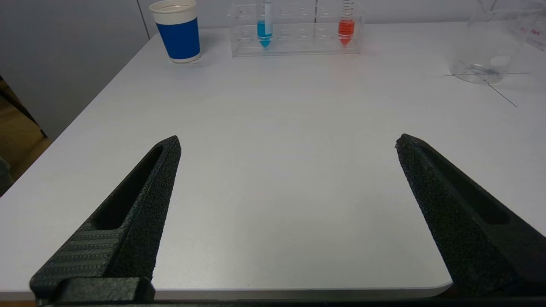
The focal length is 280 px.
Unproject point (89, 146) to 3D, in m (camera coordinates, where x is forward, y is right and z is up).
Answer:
(0.334, -0.221, 0.006)

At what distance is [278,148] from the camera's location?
319 mm

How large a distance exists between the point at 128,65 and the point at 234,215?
1.338ft

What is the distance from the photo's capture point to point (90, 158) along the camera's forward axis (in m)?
0.317

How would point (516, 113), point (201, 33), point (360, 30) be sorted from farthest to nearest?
point (201, 33), point (360, 30), point (516, 113)

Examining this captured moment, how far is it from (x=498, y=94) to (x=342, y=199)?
319 mm

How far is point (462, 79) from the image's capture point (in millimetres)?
428

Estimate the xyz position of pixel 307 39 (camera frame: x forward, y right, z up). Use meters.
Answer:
(0.516, 0.070, 0.212)

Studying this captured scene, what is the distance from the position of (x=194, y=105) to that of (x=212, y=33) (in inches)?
11.95

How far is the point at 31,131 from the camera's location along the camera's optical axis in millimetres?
1566

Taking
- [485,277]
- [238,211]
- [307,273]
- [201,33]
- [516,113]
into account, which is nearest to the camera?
[485,277]

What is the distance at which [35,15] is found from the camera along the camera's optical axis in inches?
25.52

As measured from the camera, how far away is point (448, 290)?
201 mm

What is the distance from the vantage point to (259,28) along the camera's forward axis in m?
0.505

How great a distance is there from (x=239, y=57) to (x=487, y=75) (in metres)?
0.410

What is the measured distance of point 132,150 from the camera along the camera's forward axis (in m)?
0.325

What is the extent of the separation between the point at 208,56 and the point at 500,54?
18.72 inches

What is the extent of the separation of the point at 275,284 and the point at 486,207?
6.40 inches

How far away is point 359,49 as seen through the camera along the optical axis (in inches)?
20.40

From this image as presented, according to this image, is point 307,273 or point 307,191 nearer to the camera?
point 307,273

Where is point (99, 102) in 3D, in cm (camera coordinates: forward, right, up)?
(41.0, -25.7, 7.3)

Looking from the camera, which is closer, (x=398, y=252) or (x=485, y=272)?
(x=485, y=272)

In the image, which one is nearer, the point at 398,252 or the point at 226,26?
the point at 398,252
